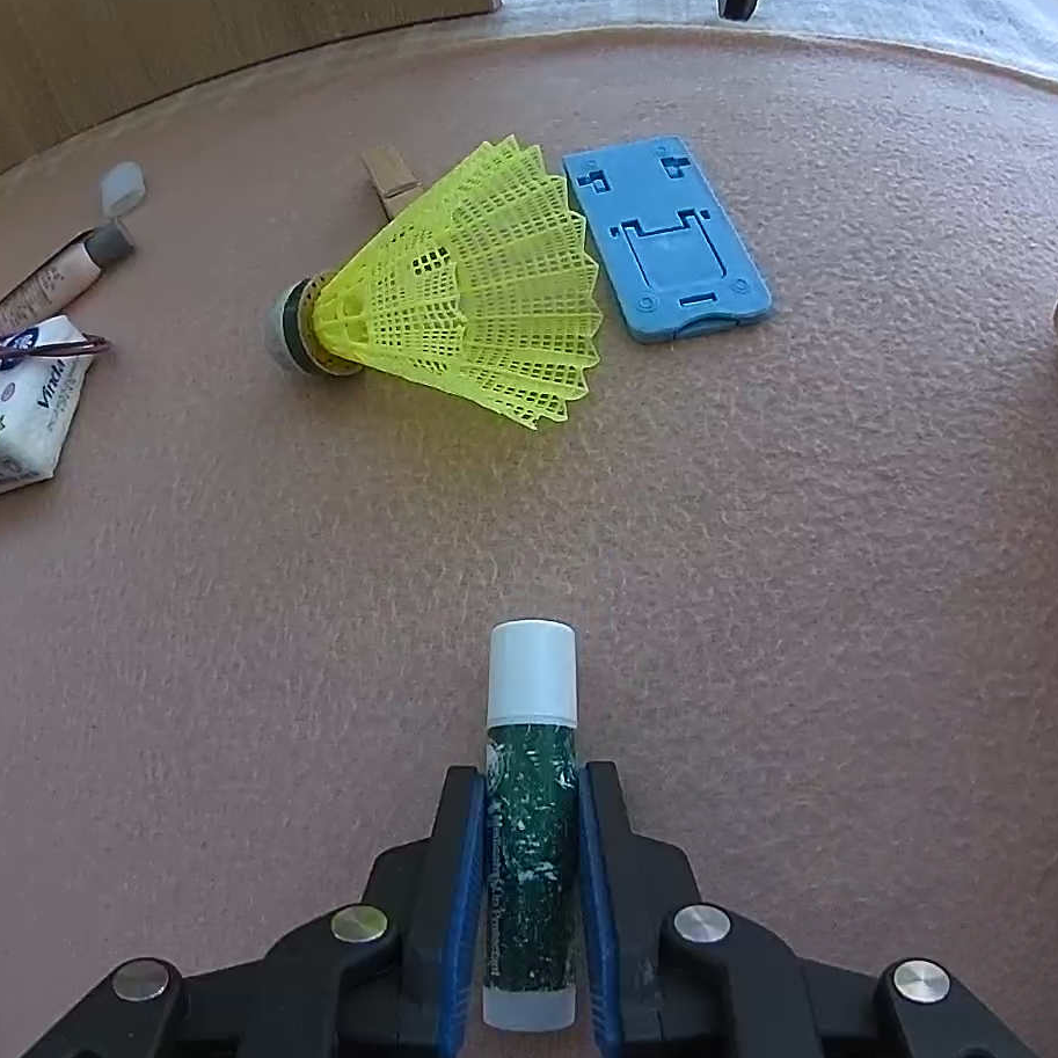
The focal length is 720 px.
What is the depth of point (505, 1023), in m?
0.100
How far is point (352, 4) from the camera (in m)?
0.250
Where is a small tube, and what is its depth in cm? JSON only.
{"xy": [56, 279], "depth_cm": 21.0}
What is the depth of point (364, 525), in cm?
15.5
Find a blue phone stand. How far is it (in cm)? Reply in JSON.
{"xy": [670, 233], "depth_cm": 16.2}
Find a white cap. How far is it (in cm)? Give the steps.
Pixel: (533, 676)
Edge pixels: (489, 674), (575, 674)
Apparent size = 575 - 489 = 86 px
True size ≈ 1.5 cm
Depth = focal length · true size / apparent size = 720 · 1.5 / 86 = 12.6 cm
